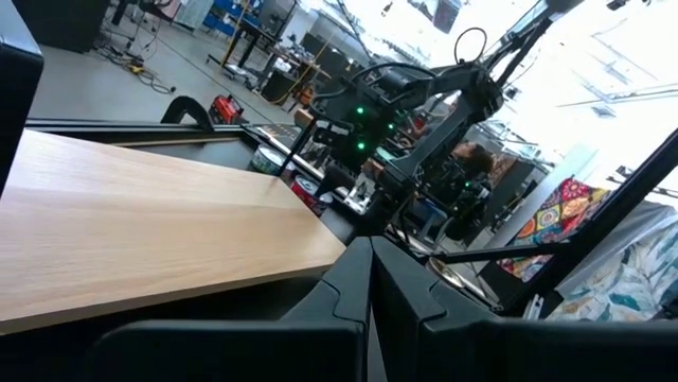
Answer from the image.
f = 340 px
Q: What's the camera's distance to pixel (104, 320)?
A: 25 centimetres
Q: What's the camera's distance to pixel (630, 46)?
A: 371 centimetres
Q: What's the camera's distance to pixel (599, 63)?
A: 390 centimetres
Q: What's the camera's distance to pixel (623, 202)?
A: 65 centimetres
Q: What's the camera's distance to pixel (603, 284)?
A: 284 centimetres
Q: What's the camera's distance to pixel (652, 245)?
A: 263 centimetres
